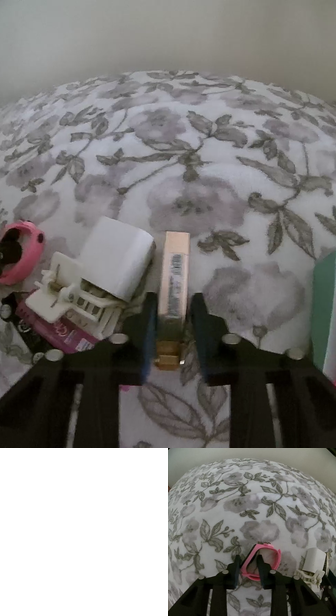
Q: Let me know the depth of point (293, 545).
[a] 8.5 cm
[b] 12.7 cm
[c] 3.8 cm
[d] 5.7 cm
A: [b]
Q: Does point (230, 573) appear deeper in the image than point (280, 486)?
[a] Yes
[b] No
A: [b]
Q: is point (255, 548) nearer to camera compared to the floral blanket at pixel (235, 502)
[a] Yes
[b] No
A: [a]
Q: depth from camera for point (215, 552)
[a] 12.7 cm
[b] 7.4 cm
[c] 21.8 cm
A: [a]
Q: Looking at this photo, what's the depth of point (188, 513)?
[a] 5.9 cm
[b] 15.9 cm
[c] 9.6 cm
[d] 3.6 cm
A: [b]
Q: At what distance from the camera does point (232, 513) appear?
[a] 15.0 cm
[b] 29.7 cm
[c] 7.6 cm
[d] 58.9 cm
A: [a]
